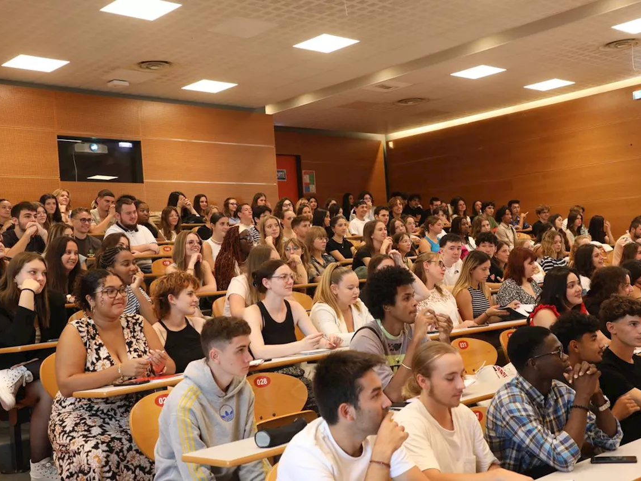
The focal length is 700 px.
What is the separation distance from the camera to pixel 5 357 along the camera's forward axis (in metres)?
4.13

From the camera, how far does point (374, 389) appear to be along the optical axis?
2.07 meters

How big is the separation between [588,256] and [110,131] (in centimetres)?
699

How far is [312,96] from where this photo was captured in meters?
11.5

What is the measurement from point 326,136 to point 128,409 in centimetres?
1199

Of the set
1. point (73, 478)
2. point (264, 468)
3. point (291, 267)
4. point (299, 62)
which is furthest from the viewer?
point (299, 62)

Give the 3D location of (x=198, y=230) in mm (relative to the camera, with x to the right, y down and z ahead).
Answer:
(-1609, -133, 9259)

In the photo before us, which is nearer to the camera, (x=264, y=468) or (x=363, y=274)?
(x=264, y=468)

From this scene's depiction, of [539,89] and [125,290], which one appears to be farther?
[539,89]

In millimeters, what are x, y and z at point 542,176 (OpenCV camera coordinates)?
(4252, -1230, 13376)

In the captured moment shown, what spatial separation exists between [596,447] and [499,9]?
19.9ft

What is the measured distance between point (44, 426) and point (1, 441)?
1.99 ft

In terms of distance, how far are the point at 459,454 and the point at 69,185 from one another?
856 cm

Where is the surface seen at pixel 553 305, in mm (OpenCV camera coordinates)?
(1544, 429, 4622)

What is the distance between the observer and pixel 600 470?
2404 millimetres

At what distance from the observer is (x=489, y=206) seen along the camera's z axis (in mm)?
12573

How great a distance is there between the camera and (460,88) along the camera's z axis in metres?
11.4

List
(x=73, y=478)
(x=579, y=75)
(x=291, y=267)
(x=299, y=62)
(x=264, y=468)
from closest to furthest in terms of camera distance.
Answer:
(x=264, y=468) < (x=73, y=478) < (x=291, y=267) < (x=299, y=62) < (x=579, y=75)

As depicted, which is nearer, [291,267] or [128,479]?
[128,479]

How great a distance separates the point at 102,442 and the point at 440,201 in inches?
459

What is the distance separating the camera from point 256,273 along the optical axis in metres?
4.44

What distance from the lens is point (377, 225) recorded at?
23.6 ft

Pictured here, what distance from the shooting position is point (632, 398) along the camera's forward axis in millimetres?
3213
